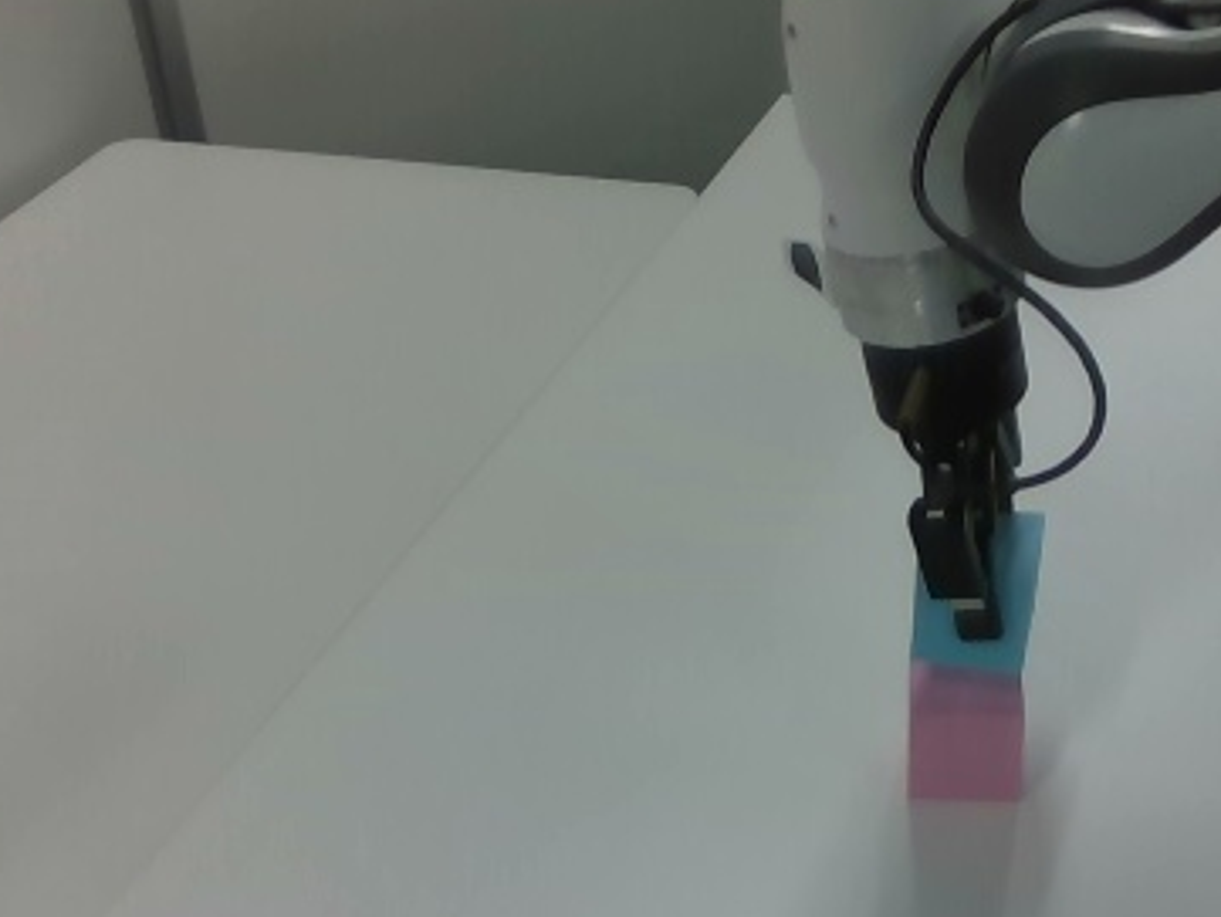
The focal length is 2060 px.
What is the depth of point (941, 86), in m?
0.866
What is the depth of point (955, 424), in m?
0.968
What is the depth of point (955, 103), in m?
0.872
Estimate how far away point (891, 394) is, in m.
0.972
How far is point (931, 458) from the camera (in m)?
0.982
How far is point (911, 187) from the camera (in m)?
0.892
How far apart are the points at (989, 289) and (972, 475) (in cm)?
10.0
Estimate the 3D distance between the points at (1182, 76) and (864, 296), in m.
0.200
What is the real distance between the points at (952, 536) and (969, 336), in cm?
9.3
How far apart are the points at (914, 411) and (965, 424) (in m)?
0.025
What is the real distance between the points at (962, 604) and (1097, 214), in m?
0.279
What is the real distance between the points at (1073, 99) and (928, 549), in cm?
26.2
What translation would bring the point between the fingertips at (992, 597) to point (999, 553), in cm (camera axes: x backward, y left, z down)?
-1.7, -0.6, -2.4
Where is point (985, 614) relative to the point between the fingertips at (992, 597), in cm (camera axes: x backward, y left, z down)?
4.4, 1.1, 1.0
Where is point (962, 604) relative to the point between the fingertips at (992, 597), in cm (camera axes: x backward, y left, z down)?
4.5, 2.3, 0.5
